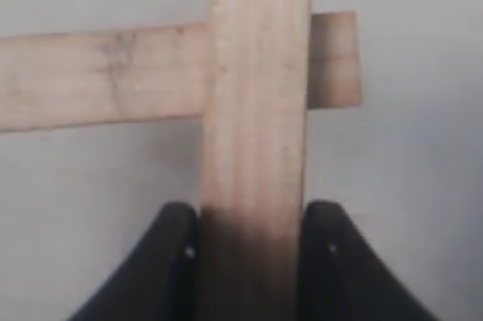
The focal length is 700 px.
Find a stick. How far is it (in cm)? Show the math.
Location: (252, 174)
Endpoints: (203, 203), (301, 207)
Size in the image = √((301 - 203)² + (207 - 203)²) = 98 px
Physical size ≈ 1.5 cm
Distance = focal length × physical size / size in the image = 700 × 1.5 / 98 = 10.7 cm
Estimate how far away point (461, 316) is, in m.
0.230
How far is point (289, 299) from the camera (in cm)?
8.5
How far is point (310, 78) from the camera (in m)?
0.115
